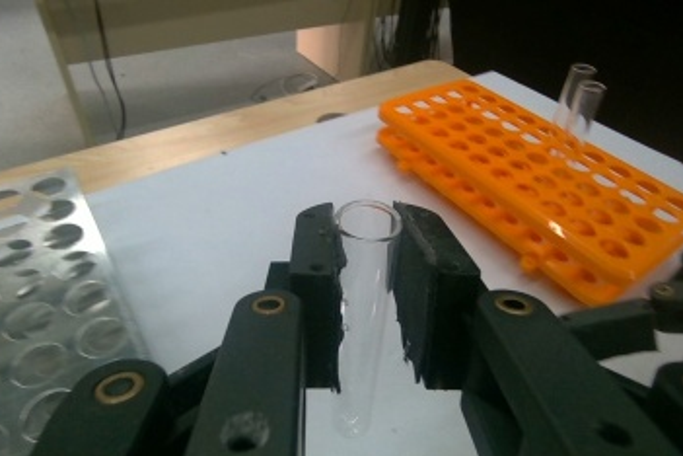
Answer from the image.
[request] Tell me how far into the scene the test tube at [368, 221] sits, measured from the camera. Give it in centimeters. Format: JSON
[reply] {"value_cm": 11.3}
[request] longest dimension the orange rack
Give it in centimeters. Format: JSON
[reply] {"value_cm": 23.5}
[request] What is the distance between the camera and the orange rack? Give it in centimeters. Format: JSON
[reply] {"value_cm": 29.4}
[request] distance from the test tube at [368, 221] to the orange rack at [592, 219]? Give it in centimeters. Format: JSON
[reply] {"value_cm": 25.4}
